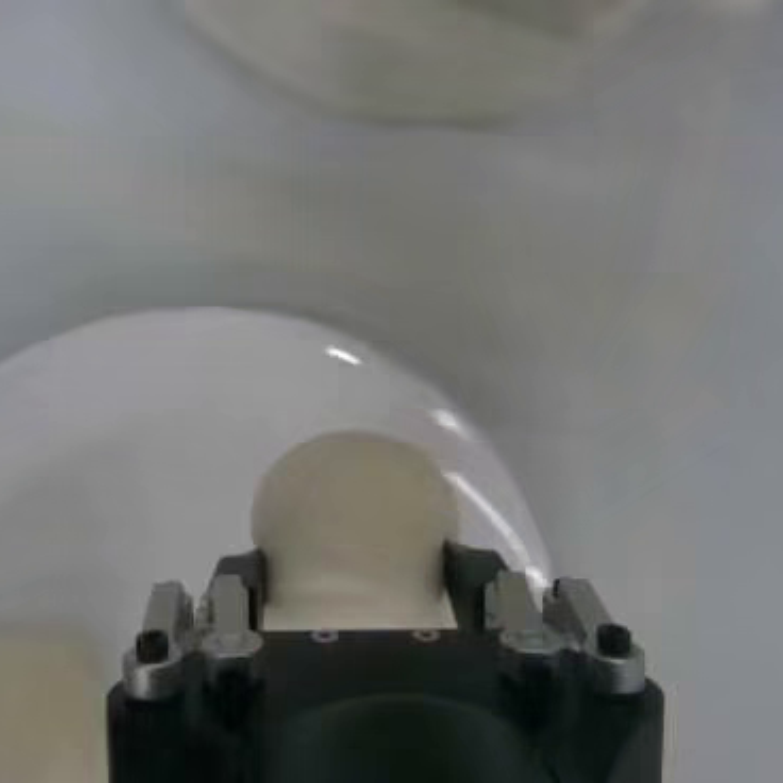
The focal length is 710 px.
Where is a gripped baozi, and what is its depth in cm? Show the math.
Location: (356, 511)
Endpoints: (252, 529), (458, 529)
Span in the image = 458 - 252 = 206 px
Real span: about 6.9 cm
Depth = focal length * real span / span in the image = 710 * 6.9 / 206 = 23.8 cm
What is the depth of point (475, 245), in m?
0.343
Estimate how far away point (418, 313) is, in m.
0.334
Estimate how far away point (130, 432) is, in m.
0.287
